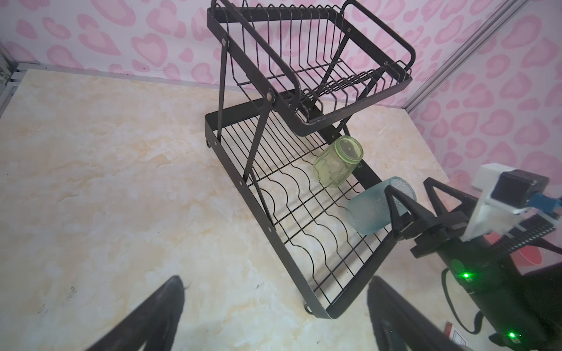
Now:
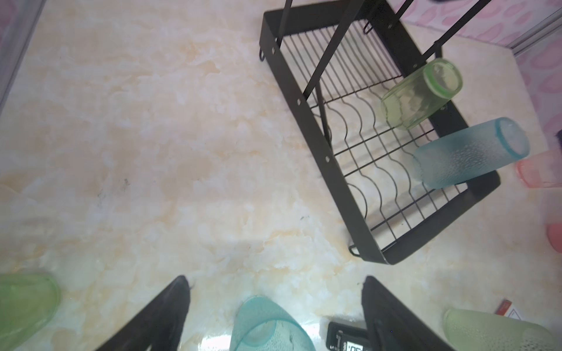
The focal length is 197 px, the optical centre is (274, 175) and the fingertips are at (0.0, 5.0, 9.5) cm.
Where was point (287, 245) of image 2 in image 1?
[245, 319]
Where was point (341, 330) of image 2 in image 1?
out of view
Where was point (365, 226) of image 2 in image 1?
[308, 287]
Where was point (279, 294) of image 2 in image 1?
out of view
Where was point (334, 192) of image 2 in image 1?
[280, 257]
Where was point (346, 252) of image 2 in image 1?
[302, 311]
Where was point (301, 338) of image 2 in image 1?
out of view
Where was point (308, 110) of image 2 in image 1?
[248, 189]
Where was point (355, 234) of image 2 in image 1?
[304, 294]
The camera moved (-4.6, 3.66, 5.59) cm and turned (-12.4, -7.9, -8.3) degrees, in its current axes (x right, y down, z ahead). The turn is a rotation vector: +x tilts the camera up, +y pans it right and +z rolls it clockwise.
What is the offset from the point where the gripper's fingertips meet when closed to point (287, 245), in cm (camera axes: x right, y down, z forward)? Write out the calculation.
Same point in image 1: (245, 319)
Lens distortion: small
Without the rotation = (245, 319) rotated by (12.4, 7.9, 8.3) degrees = (259, 257)
Shift in x = 259 - 287 = -28 px
Pixels from centre = 259 - 274 = -15 px
Depth = (focal length * move right - pixels from centre * move ahead) / shift = (197 * (-4.6) - (-15) * 5.59) / (-28) = (-906.2 - (-83.85)) / (-28) = -822.35 / (-28) = 29.4 cm
Right of the camera: about 1.9 cm
Down from the camera: about 9.8 cm
From the fingertips = (right, down, depth) - fingertips = (1.9, 9.8, 29.4) - (0.0, 5.0, 9.5) = (1.9, 4.8, 19.9) cm
Between the fingers? no
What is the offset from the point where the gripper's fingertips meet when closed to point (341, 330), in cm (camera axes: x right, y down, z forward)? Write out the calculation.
Same point in image 1: out of view, so can't triangulate
Depth by eye: about 27.1 cm
Right of the camera: about 9.2 cm
Down from the camera: about 20.1 cm
From the fingertips = (right, down, depth) - fingertips = (9.2, 20.1, 27.1) - (0.0, 5.0, 9.5) = (9.2, 15.1, 17.6) cm
Between the fingers? no
